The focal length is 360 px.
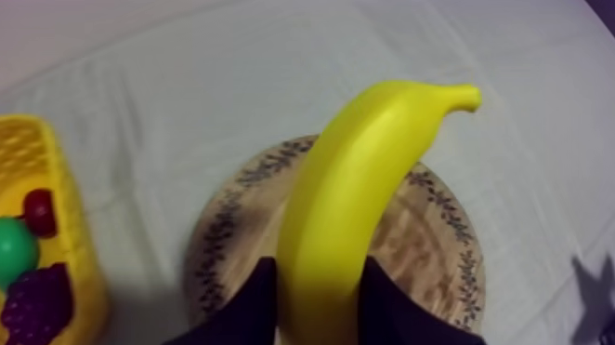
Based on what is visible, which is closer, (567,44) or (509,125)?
(509,125)

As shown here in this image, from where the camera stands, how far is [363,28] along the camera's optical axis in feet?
1.696

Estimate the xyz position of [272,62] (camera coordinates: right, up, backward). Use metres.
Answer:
(-0.046, 0.147, -0.465)

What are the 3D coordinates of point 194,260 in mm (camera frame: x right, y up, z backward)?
(-112, -87, -337)

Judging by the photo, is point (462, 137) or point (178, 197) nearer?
point (178, 197)

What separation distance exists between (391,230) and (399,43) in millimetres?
296

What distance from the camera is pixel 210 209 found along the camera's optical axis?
1.180 ft

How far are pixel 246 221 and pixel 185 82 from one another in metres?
0.204

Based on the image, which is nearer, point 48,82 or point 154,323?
point 154,323

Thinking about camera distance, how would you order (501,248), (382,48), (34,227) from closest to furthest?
(34,227), (501,248), (382,48)

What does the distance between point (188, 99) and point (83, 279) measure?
0.262m

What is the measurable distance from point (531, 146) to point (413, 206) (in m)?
0.243

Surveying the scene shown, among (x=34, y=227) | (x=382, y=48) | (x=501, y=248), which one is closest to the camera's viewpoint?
(x=34, y=227)

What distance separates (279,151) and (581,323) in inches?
19.04

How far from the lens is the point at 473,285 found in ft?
1.199

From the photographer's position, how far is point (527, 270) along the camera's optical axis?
389 millimetres

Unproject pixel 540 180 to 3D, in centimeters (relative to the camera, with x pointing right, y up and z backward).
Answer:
(33.9, -1.1, -44.4)

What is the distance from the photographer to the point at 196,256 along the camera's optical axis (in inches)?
13.35

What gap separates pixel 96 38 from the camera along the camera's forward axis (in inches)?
17.31

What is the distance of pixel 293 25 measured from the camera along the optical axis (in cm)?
49.9

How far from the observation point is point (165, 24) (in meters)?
0.463

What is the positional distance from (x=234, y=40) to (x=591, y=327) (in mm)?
669

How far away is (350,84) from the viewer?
18.25 inches
